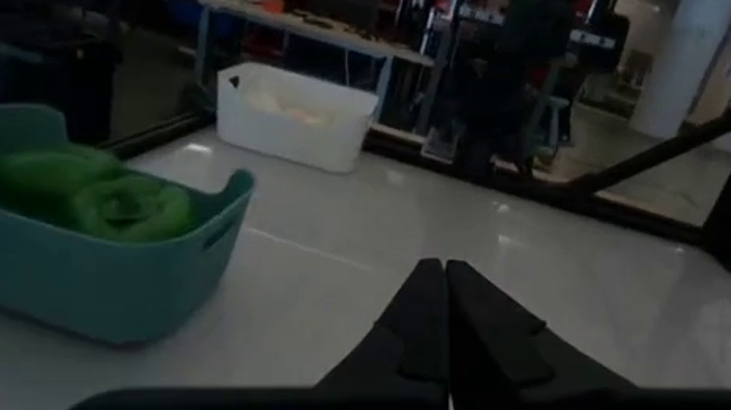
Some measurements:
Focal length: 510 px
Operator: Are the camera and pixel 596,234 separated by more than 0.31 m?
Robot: Yep.
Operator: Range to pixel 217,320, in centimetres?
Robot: Approx. 37.1 cm.
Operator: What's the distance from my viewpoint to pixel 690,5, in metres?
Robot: Approx. 3.514 m.
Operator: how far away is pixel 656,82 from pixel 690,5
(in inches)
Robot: Approx. 23.1 in.
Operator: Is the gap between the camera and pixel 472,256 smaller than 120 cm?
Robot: Yep.
